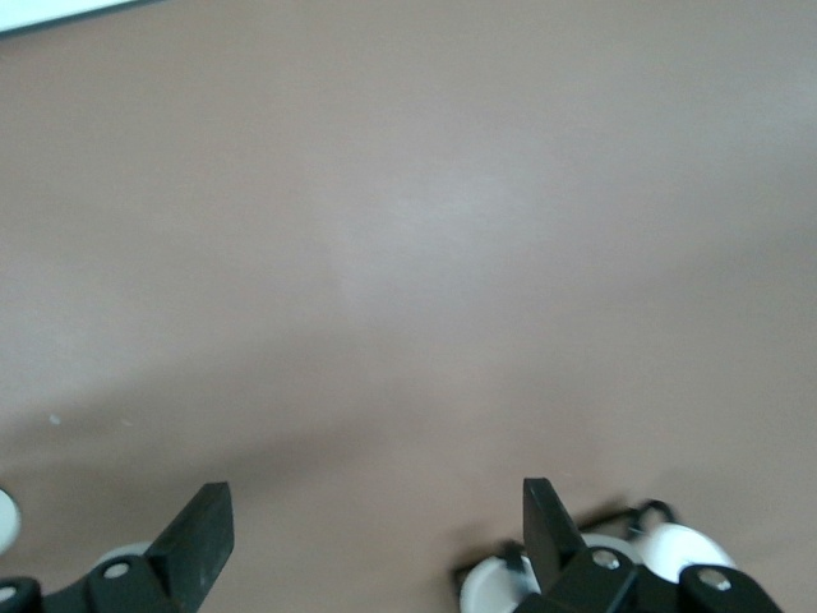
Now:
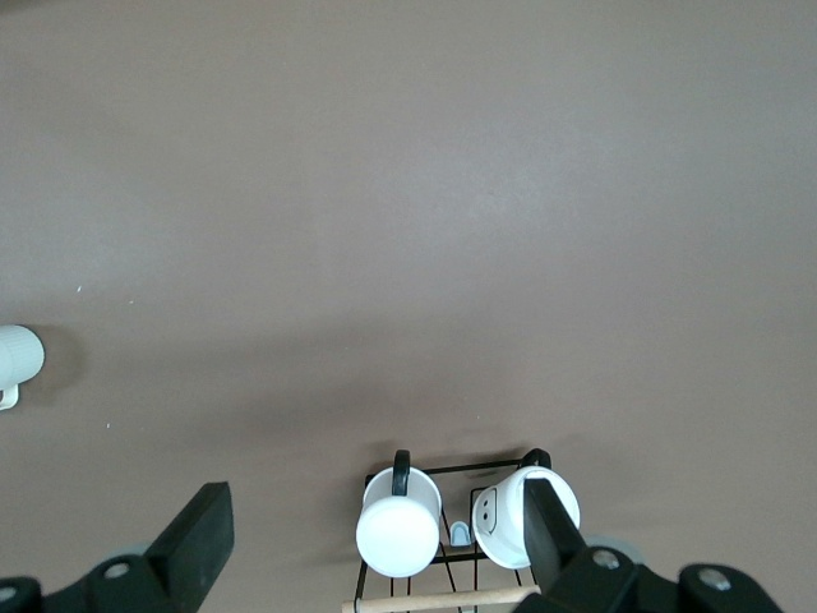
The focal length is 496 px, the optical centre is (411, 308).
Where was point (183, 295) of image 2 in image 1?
[192, 402]
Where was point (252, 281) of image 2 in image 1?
[276, 369]
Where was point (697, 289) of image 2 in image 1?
[769, 284]
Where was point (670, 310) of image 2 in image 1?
[747, 312]
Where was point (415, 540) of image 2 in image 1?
out of view
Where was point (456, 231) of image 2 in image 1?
[505, 268]
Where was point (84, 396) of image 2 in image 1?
[80, 555]
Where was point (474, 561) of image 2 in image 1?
out of view
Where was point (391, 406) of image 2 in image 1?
[465, 483]
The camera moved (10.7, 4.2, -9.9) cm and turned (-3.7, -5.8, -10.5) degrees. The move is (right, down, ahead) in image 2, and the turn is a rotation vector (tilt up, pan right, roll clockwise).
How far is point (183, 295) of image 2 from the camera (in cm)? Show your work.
Same point in image 1: (192, 402)
Lens distortion: small
With the camera's turn undone = (192, 402) rotated by (3.7, 5.8, 10.5) degrees = (241, 331)
Disparity in x = 241 - 183 = 58 px
Pixels from centre = 241 - 411 = -170 px
Depth = (focal length * move right - pixels from centre * move ahead) / disparity = (496 * 10.7 - (-170) * (-9.9)) / 58 = (5307.2 - 1683) / 58 = 3624.2 / 58 = 62.5 cm
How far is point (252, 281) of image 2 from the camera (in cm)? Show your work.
Same point in image 1: (276, 369)
Lens distortion: small
With the camera's turn undone = (276, 369) rotated by (3.7, 5.8, 10.5) degrees = (323, 315)
Disparity in x = 323 - 252 = 71 px
Pixels from centre = 323 - 411 = -88 px
Depth = (focal length * move right - pixels from centre * move ahead) / disparity = (496 * 10.7 - (-88) * (-9.9)) / 71 = (5307.2 - 871.2) / 71 = 4436 / 71 = 62.5 cm
